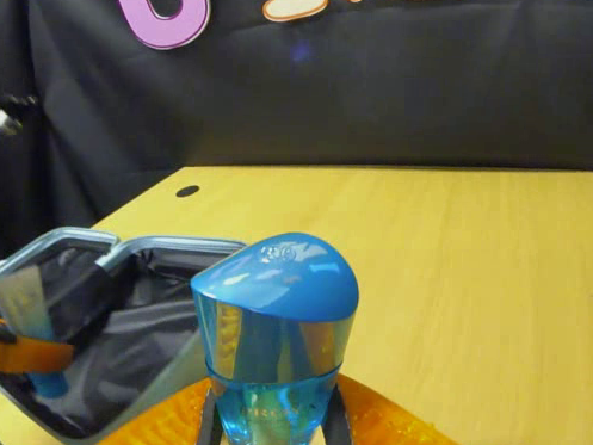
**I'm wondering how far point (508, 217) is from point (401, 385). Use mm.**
346 mm

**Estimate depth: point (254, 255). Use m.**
0.098 m

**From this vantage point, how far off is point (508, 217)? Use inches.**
20.4 in

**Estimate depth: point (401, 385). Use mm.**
322 mm

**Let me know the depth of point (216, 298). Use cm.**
8.7 cm

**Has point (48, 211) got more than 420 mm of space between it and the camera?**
Yes

